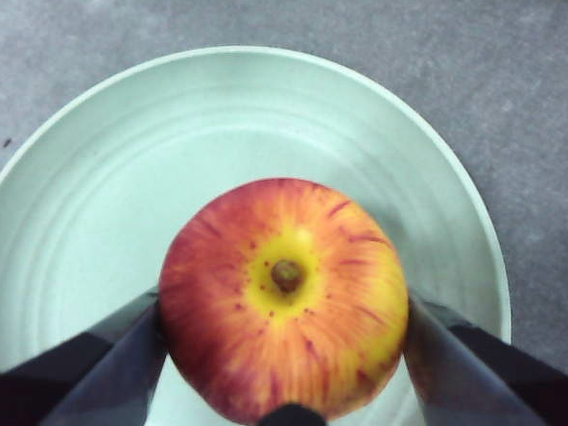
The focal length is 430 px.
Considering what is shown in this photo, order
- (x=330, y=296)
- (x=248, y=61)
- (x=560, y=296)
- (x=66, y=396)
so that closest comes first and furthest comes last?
1. (x=66, y=396)
2. (x=330, y=296)
3. (x=560, y=296)
4. (x=248, y=61)

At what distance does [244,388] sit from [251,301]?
0.062 feet

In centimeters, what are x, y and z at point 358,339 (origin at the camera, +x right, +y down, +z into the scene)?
(1.7, 2.9, 9.9)

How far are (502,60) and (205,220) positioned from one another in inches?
6.06

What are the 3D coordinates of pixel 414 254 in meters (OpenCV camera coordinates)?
(0.051, 0.016, 0.170)

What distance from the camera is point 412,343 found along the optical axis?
11.8 centimetres

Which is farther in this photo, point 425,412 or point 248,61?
point 248,61

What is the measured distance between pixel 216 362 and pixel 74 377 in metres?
0.03

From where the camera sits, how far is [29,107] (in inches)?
8.53

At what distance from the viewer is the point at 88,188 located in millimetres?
199

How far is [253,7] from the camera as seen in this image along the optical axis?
0.709 ft

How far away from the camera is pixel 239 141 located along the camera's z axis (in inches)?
7.70

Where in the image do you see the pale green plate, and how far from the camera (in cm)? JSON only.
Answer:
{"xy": [86, 172], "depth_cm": 20.2}

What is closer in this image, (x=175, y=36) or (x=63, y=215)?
(x=63, y=215)

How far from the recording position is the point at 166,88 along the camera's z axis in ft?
0.64

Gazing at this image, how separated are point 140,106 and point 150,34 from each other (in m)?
0.05

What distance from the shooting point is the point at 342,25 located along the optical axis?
20.6 centimetres

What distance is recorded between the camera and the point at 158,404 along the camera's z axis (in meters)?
0.17
